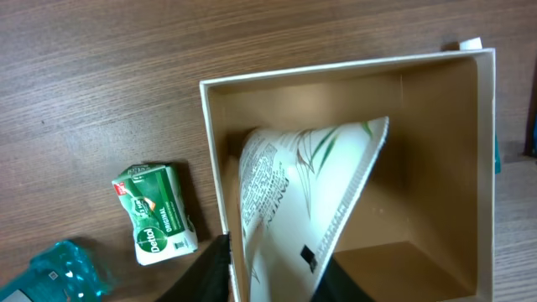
Once the picture is rotated 180 degrees, which would have the larger top-origin y pixel value, the packet @ (146, 184) or the blue bottle @ (60, 278)?
Answer:
the packet
When the packet @ (146, 184) is spotted after the blue bottle @ (60, 278) during a straight side-to-side glance across the photo, toward which side, right or left, is the glance moving?
Answer:
right
Would denying that the packet @ (146, 184) is to the right of the blue bottle @ (60, 278) be a mistake?
Answer:
yes
